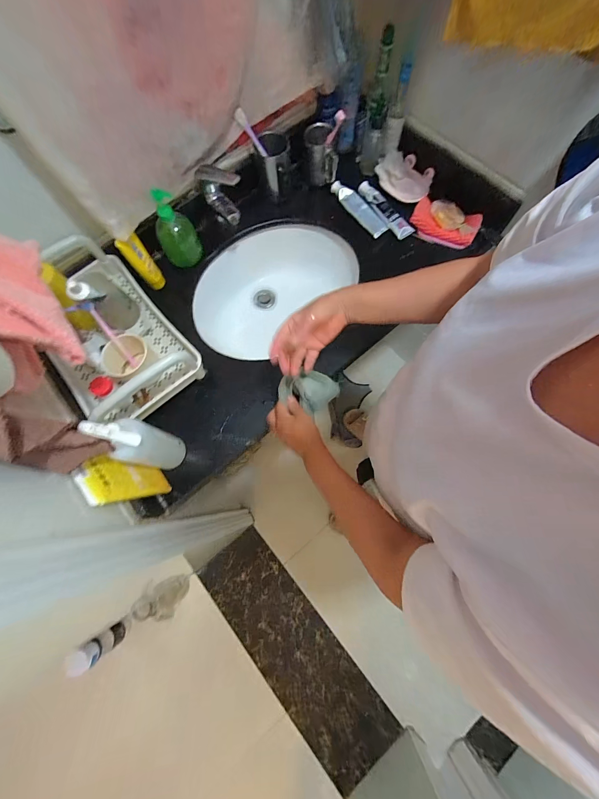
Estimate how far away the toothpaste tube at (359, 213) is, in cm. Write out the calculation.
Edge pixels: (333, 183), (383, 234)
Real size ≈ 17.8 cm
Size in pixels = √((383 - 333)² + (234 - 183)²) = 71 px
Focal length ≈ 320 px
Distance = focal length · real size / size in pixels = 320 · 17.8 / 71 = 80.2 cm
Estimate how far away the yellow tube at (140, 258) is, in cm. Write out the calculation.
Edge pixels: (125, 240), (161, 289)
Real size ≈ 13.0 cm
Size in pixels = √((161 - 125)² + (289 - 240)²) = 61 px
Distance = focal length · real size / size in pixels = 320 · 13.0 / 61 = 68.2 cm
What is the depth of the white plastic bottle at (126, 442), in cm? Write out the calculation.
Edge pixels: (78, 429), (186, 451)
Real size ≈ 17.9 cm
Size in pixels = √((186 - 78)² + (451 - 429)²) = 110 px
Distance = focal length · real size / size in pixels = 320 · 17.9 / 110 = 52.1 cm
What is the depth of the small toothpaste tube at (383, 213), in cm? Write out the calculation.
Edge pixels: (361, 182), (408, 237)
Real size ≈ 17.7 cm
Size in pixels = √((408 - 361)² + (237 - 182)²) = 72 px
Distance = focal length · real size / size in pixels = 320 · 17.7 / 72 = 78.7 cm
